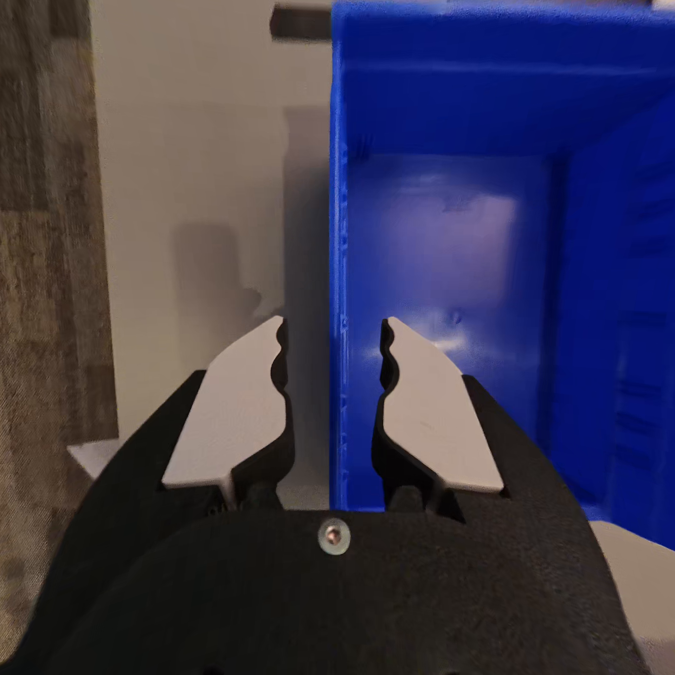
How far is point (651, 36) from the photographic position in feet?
0.449

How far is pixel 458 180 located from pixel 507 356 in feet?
0.503

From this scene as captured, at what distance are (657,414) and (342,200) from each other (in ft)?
0.776

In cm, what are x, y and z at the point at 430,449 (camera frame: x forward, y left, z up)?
(6.9, -2.3, -2.7)

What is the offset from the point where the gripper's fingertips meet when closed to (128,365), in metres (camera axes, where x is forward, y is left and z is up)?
(0.090, 0.172, -0.031)

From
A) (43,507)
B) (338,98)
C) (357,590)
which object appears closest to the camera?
(357,590)

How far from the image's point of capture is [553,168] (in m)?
0.232

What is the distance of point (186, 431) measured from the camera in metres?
0.072

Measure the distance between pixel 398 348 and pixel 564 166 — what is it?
252 millimetres

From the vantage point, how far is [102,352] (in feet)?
3.086

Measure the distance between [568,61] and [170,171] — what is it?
26.4 cm

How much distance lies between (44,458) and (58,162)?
974 millimetres

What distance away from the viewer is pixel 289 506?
24.9 centimetres

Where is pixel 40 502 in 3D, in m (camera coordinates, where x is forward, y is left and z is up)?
(0.985, 1.032, -0.575)

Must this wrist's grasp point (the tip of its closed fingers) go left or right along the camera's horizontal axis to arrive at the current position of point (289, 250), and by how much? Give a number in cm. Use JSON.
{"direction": "left", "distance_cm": 3.8}

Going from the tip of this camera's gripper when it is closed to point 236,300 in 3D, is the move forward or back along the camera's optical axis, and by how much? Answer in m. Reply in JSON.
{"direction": "forward", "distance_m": 0.089}

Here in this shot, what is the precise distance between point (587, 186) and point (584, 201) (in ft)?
0.034

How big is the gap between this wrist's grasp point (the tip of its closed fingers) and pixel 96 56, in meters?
0.281

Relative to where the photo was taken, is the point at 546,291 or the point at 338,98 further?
the point at 546,291

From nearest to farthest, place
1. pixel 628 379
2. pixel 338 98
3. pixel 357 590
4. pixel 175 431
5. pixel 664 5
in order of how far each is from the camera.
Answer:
1. pixel 357 590
2. pixel 175 431
3. pixel 338 98
4. pixel 628 379
5. pixel 664 5

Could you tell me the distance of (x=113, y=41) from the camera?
0.213 m

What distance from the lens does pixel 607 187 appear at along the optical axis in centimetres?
20.4

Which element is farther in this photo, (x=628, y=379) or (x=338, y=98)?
(x=628, y=379)

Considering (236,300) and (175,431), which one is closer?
(175,431)

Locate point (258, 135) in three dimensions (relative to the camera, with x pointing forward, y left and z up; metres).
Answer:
(0.223, 0.062, 0.159)

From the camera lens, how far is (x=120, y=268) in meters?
0.227

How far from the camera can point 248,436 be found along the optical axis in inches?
2.79
